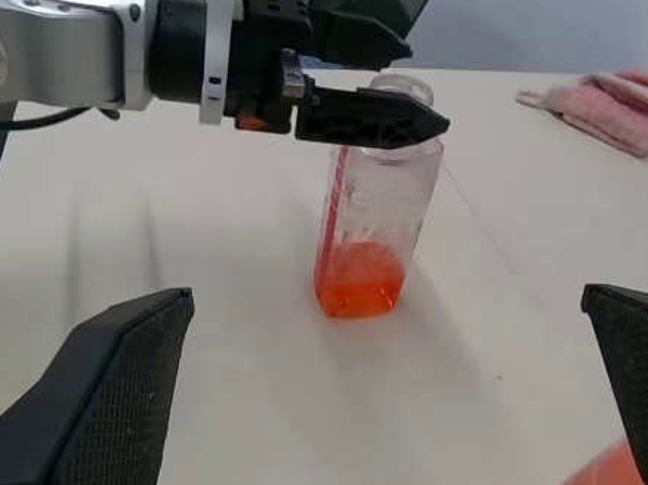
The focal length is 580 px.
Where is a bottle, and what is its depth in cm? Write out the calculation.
Location: (383, 188)
Edges: (322, 218), (417, 233)
Size in pixels = √((417 − 322)² + (233 − 218)²) = 96 px
Real size ≈ 5.7 cm
Distance = focal length × real size ÷ size in pixels = 580 × 5.7 ÷ 96 = 34.4 cm
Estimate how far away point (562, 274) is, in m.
0.463
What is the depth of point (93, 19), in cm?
24.3
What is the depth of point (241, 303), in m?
0.383
